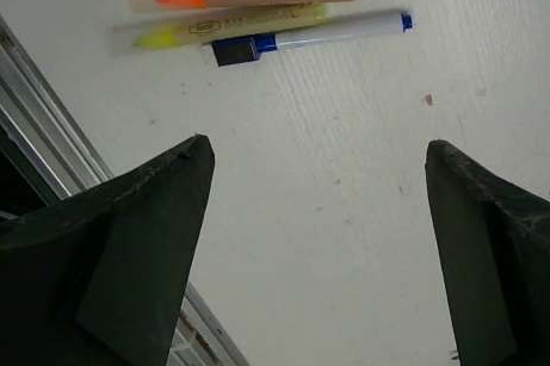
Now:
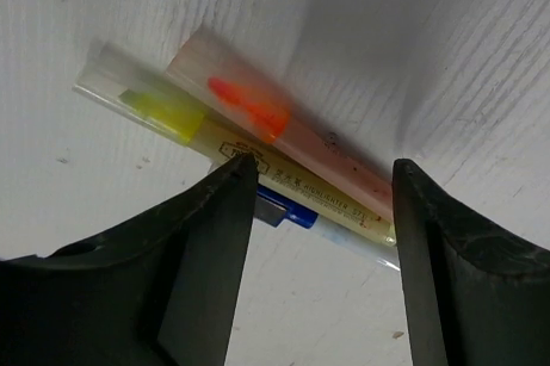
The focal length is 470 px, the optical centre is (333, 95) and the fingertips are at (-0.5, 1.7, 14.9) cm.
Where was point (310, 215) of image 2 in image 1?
[270, 37]
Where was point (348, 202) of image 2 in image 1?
[276, 9]
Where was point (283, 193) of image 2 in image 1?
[239, 34]
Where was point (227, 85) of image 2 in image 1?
out of view
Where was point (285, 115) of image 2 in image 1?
out of view
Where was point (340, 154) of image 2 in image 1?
out of view
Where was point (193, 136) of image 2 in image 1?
[175, 37]
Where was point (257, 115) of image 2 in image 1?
out of view
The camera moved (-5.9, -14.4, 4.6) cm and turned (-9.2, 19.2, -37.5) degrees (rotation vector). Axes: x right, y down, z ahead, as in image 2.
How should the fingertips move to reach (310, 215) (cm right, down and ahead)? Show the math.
In image 1: (270, 37)
Lens distortion: small
Corrected for the turn = (270, 37) rotated by (9.2, -19.2, 37.5) degrees = (185, -131)
Disparity in y = -131 − 215 = -346 px
Pixels from centre = -131 − 95 = -226 px
Depth = (focal length × move down − pixels from centre × move ahead) / disparity = (470 × (-14.4) − (-226) × 4.6) / (-346) = (-6768 − (-1039.6)) / (-346) = -5728.4 / (-346) = 16.6 cm
Right of the camera = (x − centre x) × depth / focal length = (310 − 333) × 16.6 / 470 = -0.8 cm
Down from the camera = (y − centre y) × depth / focal length = (215 − 95) × 16.6 / 470 = 4.2 cm
Offset = (right, down, depth) − fingertips = (-0.8, 4.2, 16.6) − (-0.5, 1.7, 14.9) = (-0.3, 2.5, 1.7) cm
Would the fingertips close on that exact spot? no
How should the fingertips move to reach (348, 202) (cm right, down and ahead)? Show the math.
In image 1: (276, 9)
Lens distortion: small
Corrected for the turn = (276, 9) rotated by (9.2, -19.2, 37.5) degrees = (210, -151)
Disparity in y = -151 − 202 = -353 px
Pixels from centre = -151 − 95 = -246 px
Depth = (focal length × move down − pixels from centre × move ahead) / disparity = (470 × (-14.4) − (-246) × 4.6) / (-353) = (-6768 − (-1131.6)) / (-353) = -5636.4 / (-353) = 16.0 cm
Right of the camera = (x − centre x) × depth / focal length = (348 − 333) × 16.0 / 470 = 0.5 cm
Down from the camera = (y − centre y) × depth / focal length = (202 − 95) × 16.0 / 470 = 3.6 cm
Offset = (right, down, depth) − fingertips = (0.5, 3.6, 16.0) − (-0.5, 1.7, 14.9) = (1.0, 1.9, 1.1) cm
Would the fingertips close on that exact spot? no
